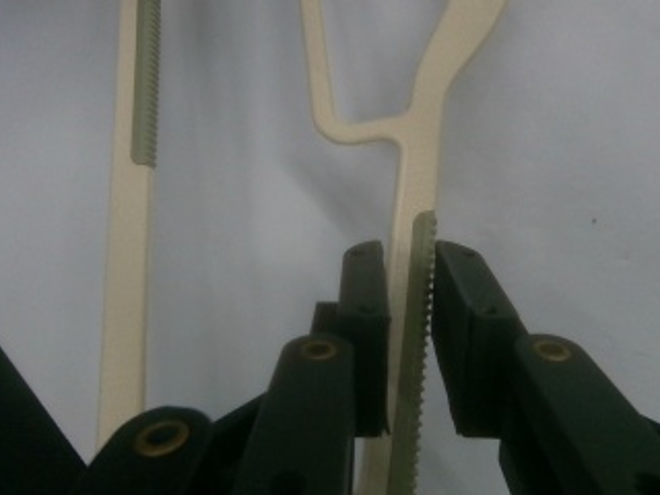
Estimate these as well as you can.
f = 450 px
Query: How far off is the point at (x=623, y=196) from whoever took this picture, in centimeters?
Result: 14.5 centimeters.
Query: Need depth of the point at (x=430, y=203) from the camera. (in centimeters)
Result: 9.5 centimeters.
Query: Give me the depth of the point at (x=417, y=343). (in centimeters)
Result: 8.7 centimeters.
Query: What's the range from the camera to the point at (x=632, y=163), in centimeters?
Result: 14.8 centimeters.
